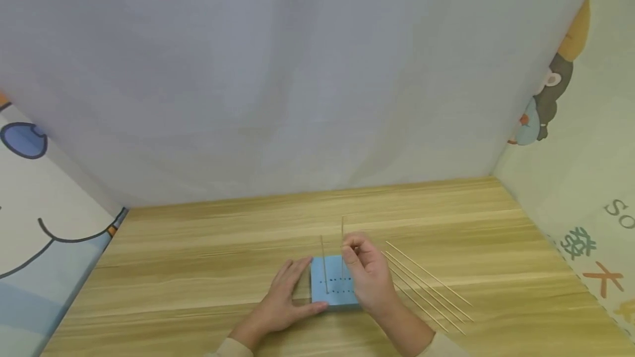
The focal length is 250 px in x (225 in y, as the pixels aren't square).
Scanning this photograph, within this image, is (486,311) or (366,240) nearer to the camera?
(366,240)

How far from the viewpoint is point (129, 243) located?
61.6 centimetres

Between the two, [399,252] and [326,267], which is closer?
[326,267]

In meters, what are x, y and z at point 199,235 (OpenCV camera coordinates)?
(-0.299, 0.153, 0.618)

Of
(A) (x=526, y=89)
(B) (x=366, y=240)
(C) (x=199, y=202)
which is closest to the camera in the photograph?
(B) (x=366, y=240)

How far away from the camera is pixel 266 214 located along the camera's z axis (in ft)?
2.104

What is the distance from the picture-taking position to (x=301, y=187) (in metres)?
0.685

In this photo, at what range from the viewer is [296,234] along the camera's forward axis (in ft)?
1.939

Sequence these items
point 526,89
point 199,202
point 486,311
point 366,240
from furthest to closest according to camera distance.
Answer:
point 199,202
point 526,89
point 486,311
point 366,240

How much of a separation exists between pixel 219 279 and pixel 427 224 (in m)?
0.475

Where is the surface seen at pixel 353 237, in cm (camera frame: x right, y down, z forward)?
(4.7, 9.7, 37.7)

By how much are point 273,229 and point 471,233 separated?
1.469ft

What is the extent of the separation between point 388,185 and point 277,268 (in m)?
0.361

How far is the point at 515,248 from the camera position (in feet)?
1.733

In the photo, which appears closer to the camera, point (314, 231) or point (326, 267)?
point (326, 267)

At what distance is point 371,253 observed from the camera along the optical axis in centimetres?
36.1

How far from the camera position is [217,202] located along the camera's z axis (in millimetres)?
689

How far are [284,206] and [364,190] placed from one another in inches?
8.56

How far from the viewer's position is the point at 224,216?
65.3 centimetres

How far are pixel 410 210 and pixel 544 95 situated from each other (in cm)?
36.9

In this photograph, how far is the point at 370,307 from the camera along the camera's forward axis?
0.334 meters

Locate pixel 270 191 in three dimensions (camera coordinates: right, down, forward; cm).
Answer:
(-14.0, 3.8, 69.1)

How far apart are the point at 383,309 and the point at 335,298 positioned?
0.141m
